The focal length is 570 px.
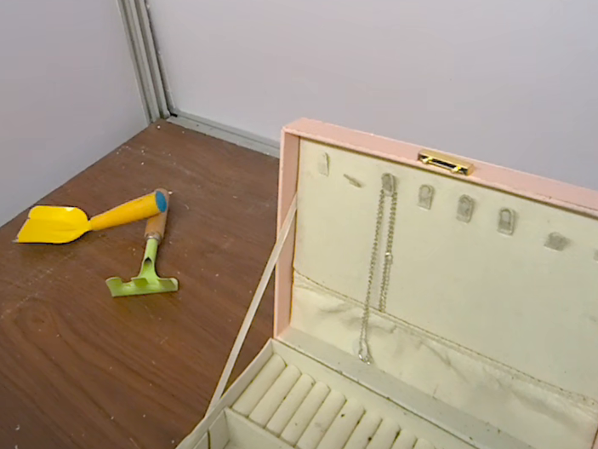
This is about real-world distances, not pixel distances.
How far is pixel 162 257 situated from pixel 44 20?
0.342 meters

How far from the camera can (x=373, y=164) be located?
0.387 meters

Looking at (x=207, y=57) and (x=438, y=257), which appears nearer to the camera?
(x=438, y=257)

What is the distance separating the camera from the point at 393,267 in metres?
0.414

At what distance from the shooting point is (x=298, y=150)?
0.411 meters

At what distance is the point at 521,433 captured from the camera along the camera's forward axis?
0.406 metres

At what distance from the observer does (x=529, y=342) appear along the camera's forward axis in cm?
38.2

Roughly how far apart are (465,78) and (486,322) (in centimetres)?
31.1

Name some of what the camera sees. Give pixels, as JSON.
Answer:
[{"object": "thinner strand", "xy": [384, 259]}]

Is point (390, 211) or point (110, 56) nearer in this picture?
point (390, 211)

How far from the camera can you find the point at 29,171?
0.771 m

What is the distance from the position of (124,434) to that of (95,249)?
0.264 m

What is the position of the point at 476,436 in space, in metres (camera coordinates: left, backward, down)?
(-0.116, -0.415, 0.132)

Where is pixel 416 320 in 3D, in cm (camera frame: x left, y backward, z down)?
(-7.9, -42.3, 6.2)

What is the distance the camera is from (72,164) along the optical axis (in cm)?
83.3

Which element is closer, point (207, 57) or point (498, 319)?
point (498, 319)

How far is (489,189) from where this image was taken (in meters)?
0.352

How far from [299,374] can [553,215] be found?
225 millimetres
